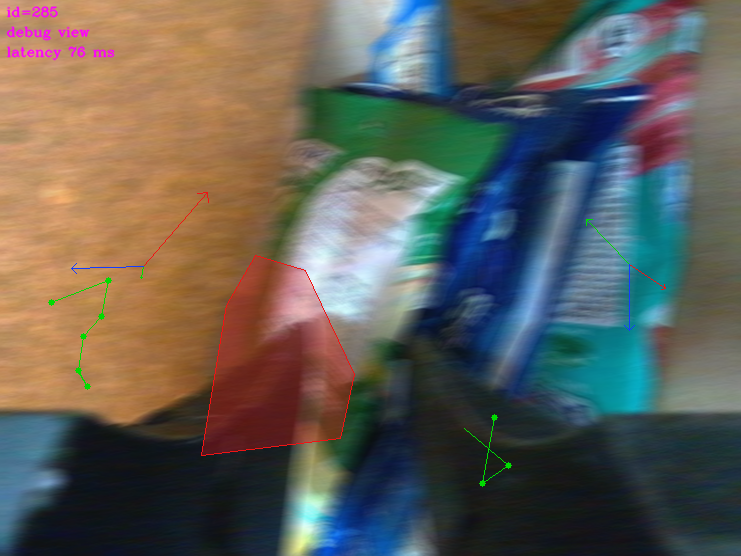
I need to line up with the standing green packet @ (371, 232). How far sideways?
Right by 0.5 centimeters
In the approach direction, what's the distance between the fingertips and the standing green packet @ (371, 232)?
Approx. 3.3 centimeters
